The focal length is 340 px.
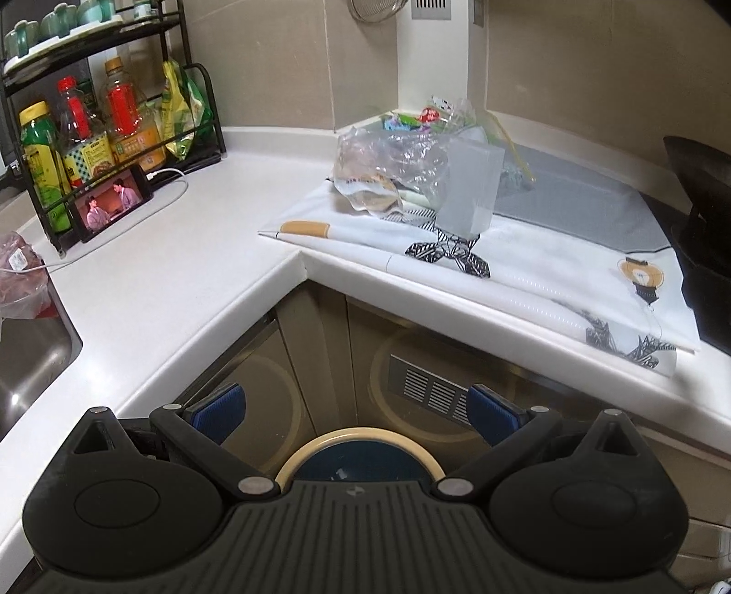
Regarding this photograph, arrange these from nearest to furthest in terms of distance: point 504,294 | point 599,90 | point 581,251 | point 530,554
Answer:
point 530,554, point 504,294, point 581,251, point 599,90

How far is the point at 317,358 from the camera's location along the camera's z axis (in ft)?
1.617

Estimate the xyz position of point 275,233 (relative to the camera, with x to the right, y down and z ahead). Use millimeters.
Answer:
(-96, -82, 373)

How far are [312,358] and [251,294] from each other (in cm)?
18.6

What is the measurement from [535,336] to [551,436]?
0.196 metres

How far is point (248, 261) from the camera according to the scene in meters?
0.350

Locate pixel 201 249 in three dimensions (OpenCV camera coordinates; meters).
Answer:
(-0.193, -0.068, 0.377)

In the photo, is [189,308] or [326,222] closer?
[189,308]

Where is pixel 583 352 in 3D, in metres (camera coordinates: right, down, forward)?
(0.182, 0.039, 0.231)

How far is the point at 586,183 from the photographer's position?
47.0cm

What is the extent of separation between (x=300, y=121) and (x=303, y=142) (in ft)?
0.132

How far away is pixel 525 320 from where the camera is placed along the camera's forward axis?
0.860 ft

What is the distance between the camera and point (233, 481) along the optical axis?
0.195 feet

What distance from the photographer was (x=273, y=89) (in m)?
0.509

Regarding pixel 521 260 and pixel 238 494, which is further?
pixel 521 260

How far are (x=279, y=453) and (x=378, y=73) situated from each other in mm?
696

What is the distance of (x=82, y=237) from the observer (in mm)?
431

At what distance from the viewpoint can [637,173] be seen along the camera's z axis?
1.684 feet

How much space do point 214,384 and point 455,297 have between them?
25.2cm

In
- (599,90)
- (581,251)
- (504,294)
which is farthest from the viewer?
(599,90)

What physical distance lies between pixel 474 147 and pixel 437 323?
0.611 ft

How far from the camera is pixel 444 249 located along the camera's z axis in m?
0.306

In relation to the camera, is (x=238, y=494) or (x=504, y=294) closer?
(x=238, y=494)
